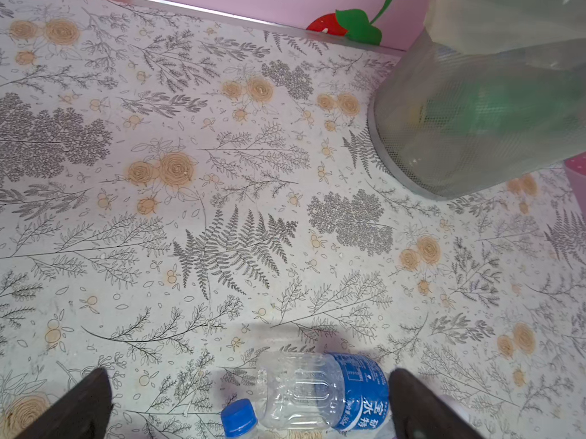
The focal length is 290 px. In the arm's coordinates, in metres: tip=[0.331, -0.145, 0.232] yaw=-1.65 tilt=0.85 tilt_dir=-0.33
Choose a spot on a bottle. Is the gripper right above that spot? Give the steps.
Bottle: at (316, 391)
Spot straight below the gripper: (197, 346)
Error right in the picture: about 0.102 m
Error up in the picture: about -0.035 m
Picture right, in the arm's axes = (cos(yaw), sin(yaw)) = (cos(-1.65), sin(-1.65)) = (-0.079, -0.997)
Picture up, in the arm's axes = (-sin(yaw), cos(yaw)) = (0.997, -0.079)
Move = error right * picture right + error up * picture up = 0.102 * (-0.079, -0.997) + (-0.035) * (0.997, -0.079) = (-0.043, -0.099) m
New position = tip + move = (0.331, -0.145) + (-0.043, -0.099) = (0.288, -0.244) m
Length of the move = sqrt((-0.043)^2 + (-0.099)^2) = 0.108 m
Lined up (within 0.02 m)? 0.108 >= 0.02, so no
